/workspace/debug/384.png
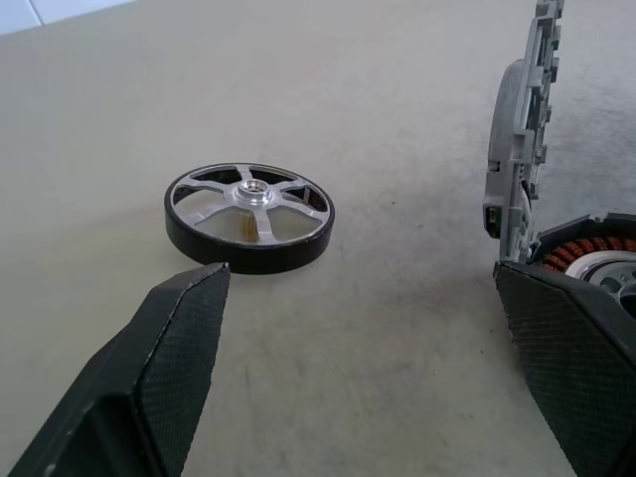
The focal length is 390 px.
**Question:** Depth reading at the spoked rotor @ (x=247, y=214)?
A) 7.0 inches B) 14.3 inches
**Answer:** A)

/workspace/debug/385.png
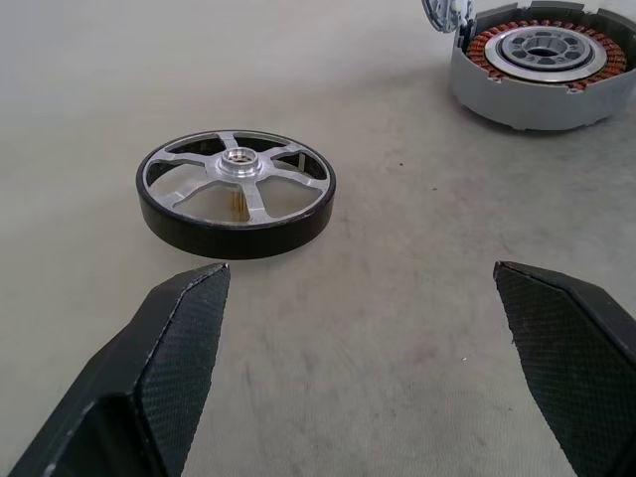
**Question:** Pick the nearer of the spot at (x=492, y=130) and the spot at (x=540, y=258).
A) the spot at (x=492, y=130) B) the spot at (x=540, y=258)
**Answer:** B)

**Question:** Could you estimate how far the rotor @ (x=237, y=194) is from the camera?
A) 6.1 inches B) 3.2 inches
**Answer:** A)

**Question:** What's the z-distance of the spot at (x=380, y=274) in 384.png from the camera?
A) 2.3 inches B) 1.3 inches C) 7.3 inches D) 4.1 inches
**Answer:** C)

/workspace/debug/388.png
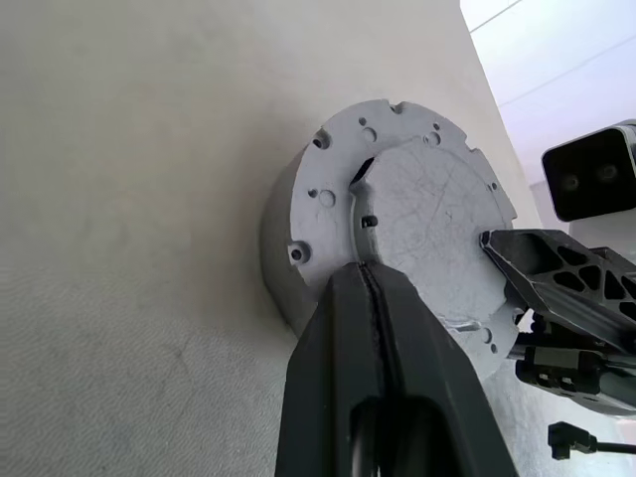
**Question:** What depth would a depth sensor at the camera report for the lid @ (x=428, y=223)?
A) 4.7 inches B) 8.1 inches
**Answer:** A)

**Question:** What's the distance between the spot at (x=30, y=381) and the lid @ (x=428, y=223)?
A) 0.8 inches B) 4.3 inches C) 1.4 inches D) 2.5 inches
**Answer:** B)

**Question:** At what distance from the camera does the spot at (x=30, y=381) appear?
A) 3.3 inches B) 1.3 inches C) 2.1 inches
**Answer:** A)

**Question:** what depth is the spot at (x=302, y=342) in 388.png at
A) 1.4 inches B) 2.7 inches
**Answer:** B)

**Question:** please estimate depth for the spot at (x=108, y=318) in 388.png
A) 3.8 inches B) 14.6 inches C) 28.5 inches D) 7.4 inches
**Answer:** A)

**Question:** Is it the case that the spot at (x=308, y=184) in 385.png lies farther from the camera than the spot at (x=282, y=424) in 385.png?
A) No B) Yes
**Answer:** B)

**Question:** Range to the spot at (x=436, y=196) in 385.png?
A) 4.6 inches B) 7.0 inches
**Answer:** B)

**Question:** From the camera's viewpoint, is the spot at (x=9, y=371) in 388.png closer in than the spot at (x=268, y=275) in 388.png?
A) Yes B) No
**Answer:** A)

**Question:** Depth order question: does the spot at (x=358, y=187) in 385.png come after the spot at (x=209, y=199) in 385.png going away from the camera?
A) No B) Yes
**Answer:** B)

